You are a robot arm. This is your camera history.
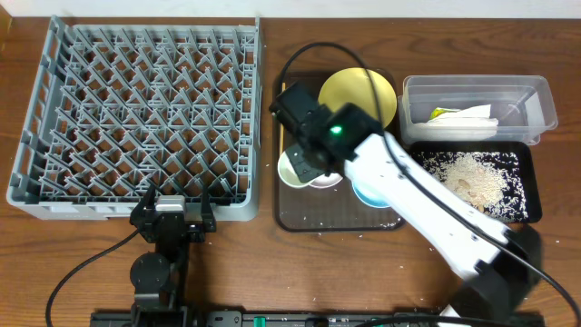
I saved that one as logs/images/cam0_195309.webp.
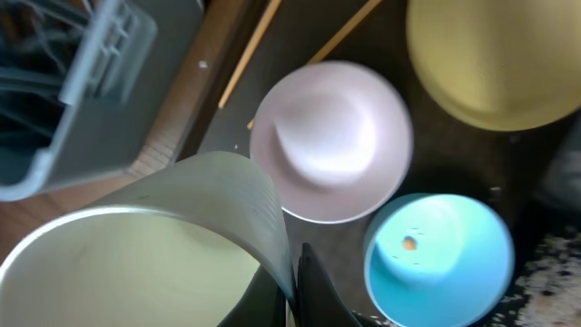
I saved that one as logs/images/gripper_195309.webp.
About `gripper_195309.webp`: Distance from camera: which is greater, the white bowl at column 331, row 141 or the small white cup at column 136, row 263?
white bowl
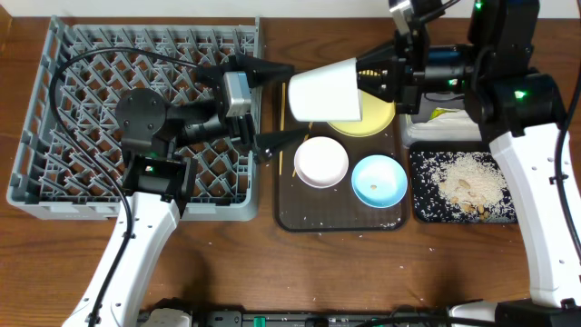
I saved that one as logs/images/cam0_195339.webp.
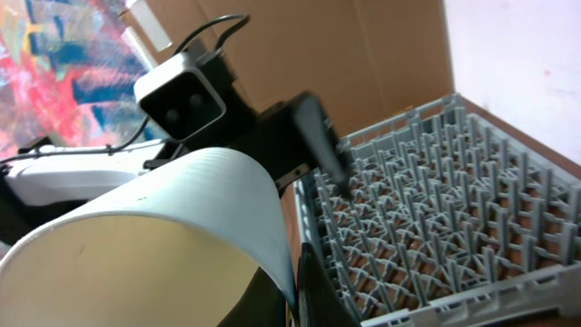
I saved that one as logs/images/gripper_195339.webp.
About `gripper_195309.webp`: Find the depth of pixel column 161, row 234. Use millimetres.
127
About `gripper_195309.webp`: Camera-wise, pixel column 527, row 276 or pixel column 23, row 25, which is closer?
pixel column 23, row 25
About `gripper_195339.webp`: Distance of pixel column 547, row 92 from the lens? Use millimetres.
564
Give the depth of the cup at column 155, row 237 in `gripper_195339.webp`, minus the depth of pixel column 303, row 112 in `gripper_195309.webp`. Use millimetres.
-149
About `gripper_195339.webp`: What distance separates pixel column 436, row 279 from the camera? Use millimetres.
474
